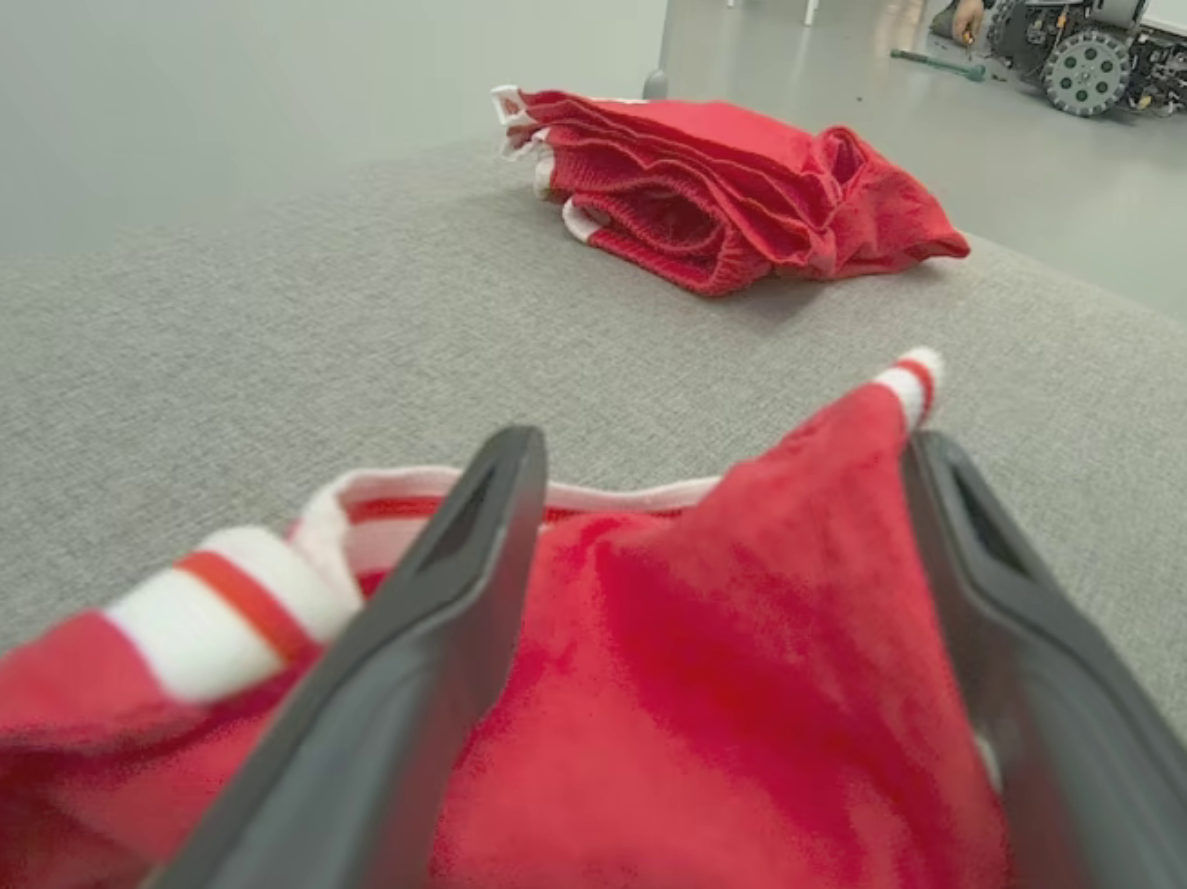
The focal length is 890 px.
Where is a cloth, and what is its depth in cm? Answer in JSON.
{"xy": [706, 193], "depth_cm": 32.5}
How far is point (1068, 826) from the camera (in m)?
0.063
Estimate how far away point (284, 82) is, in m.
0.657
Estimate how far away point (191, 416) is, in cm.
23.6
